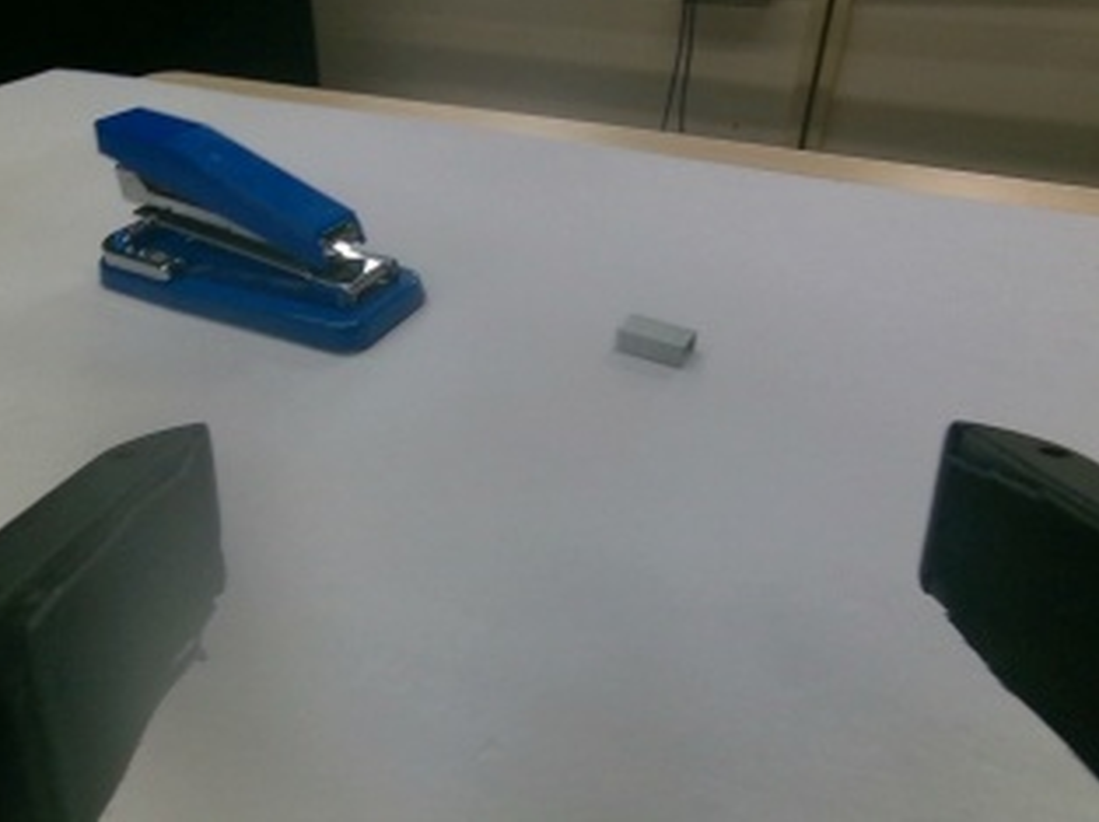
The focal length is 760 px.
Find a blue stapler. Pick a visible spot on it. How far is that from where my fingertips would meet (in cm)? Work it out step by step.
Where the fingertips would meet: pixel (563, 445), depth ~ 11.2 cm
Blue stapler: pixel (243, 253), depth ~ 27.6 cm
Forward = object depth - fingertip depth = 27.6 - 11.2 = 16.4 cm
Right of the fingertips ~ -10.3 cm
Down from the fingertips ~ -6.0 cm
Distance = sqrt(forward**2 + right**2 + down**2) = sqrt(16.4**2 + (-10.3)**2 + (-6.0)**2) = 20.3 cm
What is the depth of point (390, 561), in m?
0.186
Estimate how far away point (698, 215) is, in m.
0.341
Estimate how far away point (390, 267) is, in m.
0.275
